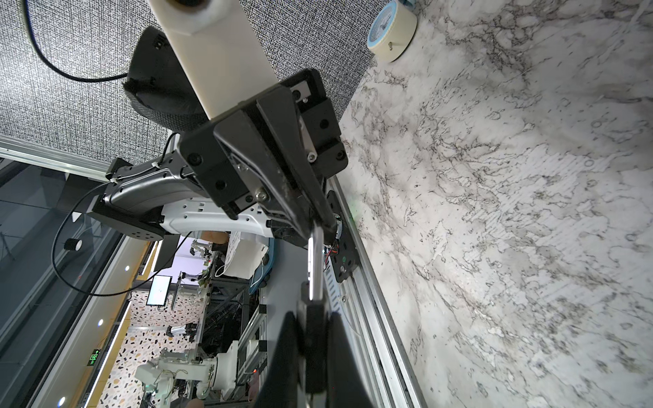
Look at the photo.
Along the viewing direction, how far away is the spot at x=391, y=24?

15.9 inches

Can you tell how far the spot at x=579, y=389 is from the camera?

6.4 inches

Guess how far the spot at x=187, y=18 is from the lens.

3.9 inches

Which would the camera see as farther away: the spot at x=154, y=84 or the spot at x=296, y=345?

the spot at x=154, y=84

